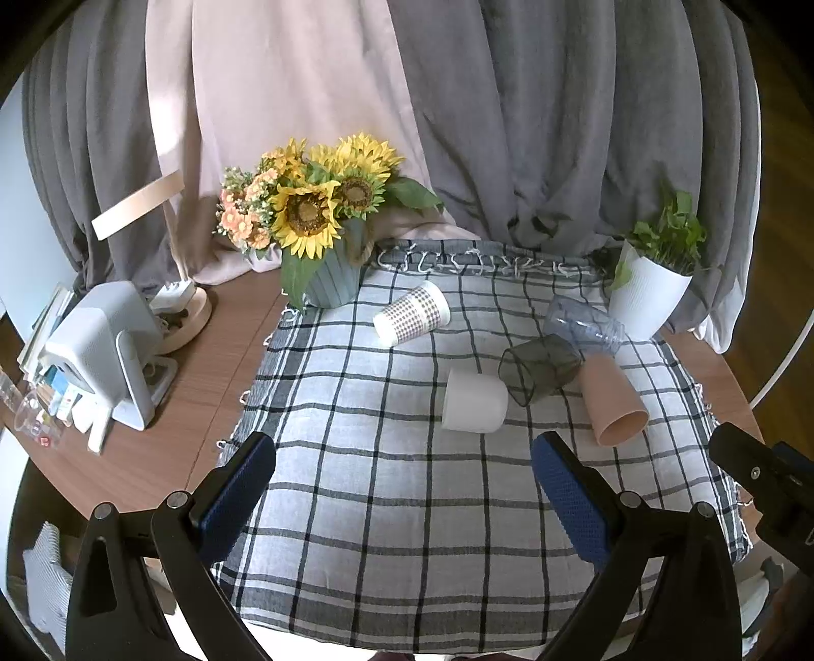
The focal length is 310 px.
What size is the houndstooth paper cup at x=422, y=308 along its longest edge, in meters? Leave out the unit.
0.105
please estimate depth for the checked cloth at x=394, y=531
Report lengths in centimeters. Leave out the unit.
26.9
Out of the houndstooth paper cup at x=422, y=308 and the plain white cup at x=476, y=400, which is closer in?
plain white cup
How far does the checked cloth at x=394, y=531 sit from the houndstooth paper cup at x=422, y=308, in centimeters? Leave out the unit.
28.2
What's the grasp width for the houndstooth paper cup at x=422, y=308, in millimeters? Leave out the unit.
58
